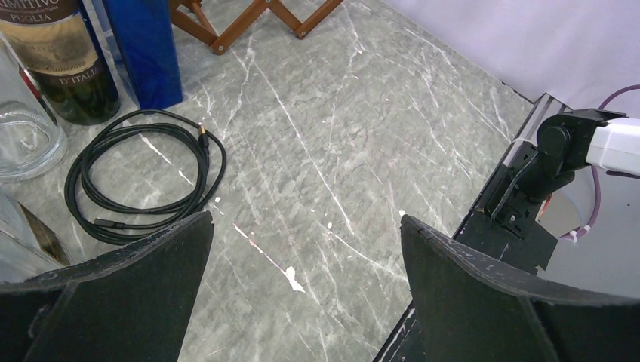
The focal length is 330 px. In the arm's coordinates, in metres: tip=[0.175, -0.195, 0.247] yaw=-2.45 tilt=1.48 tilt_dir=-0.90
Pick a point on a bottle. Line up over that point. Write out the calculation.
Bottle: at (45, 26)
Where the gripper would land: (263, 320)
Error right in the image ≈ -0.231 m
Error up in the image ≈ 0.212 m
Image right, in the arm's axes = (cos(yaw), sin(yaw)) = (cos(-2.45), sin(-2.45)) = (-0.770, -0.638)
Image up, in the arm's axes = (-sin(yaw), cos(yaw)) = (0.638, -0.770)
Move = error right · image right + error up · image up = -0.231 · (-0.770, -0.638) + 0.212 · (0.638, -0.770) = (0.313, -0.016) m
Goal = tip + move = (0.175, -0.195) + (0.313, -0.016) = (0.488, -0.211) m
Length of the move = √(0.313² + (-0.016)²) = 0.313 m
Lined up already (within 0.02 m)? 0.313 ≥ 0.02, so no
